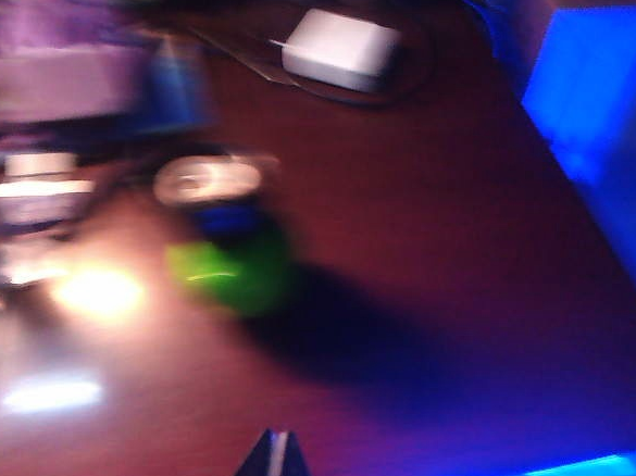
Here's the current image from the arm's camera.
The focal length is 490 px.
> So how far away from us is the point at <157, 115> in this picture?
~484 millimeters
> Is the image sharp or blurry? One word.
Blurry
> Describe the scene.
A blurry view looks down on a dark reddish-brown surface with a rounded green object casting a long shadow. A white box-like object sits near the top, and other cluttered items are along the left side. Bright light glows at the left, while blue light shows along the right and bottom edges.
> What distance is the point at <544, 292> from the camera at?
~360 millimeters
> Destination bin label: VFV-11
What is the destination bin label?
The destination bin label is VFV-11.
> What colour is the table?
The table is a dark reddish brown.
